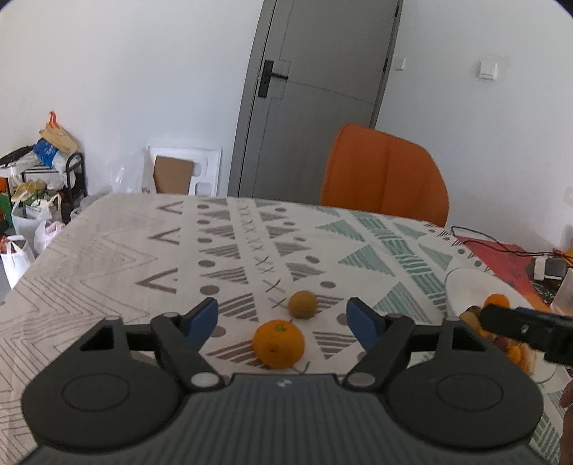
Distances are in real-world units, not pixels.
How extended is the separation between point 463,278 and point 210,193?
1.526 meters

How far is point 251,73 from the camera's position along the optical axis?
1305mm

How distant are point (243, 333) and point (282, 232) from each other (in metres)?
0.185

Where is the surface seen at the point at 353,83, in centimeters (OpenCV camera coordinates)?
(43.8, -98.7, 144.6)

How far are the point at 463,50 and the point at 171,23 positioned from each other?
1560 mm

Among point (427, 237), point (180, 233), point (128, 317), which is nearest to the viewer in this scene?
point (128, 317)

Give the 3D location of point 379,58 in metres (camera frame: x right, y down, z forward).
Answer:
(0.625, -1.188, 1.373)

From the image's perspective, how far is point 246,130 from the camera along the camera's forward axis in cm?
148.2

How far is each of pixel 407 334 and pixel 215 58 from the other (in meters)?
1.619

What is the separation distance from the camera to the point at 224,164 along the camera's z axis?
5.152 ft

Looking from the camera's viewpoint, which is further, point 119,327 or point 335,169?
point 335,169

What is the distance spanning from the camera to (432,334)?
8.3cm

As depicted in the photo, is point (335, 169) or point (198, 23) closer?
point (335, 169)

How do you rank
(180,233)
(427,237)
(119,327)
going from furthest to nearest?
(427,237), (180,233), (119,327)

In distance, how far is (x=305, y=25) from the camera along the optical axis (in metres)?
1.196

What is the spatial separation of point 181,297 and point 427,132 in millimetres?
1389

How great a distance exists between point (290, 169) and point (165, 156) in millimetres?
786

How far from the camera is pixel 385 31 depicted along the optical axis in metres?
1.271

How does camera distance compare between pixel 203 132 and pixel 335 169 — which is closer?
pixel 335 169

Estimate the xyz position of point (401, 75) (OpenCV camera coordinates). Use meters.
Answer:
(0.727, -1.013, 1.305)

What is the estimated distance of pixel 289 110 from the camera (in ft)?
4.829

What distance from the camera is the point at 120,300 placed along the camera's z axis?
202 millimetres

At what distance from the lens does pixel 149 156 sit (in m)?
1.379
